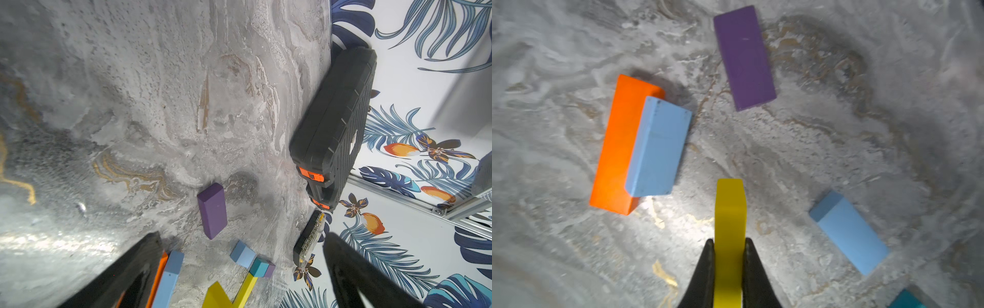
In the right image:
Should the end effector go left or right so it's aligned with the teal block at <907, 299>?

right

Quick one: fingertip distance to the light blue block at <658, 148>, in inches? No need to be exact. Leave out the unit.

3

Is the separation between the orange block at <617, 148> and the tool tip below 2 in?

no

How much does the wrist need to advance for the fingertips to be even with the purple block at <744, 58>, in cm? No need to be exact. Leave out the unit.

7

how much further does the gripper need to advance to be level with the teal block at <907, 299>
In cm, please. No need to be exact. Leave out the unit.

2

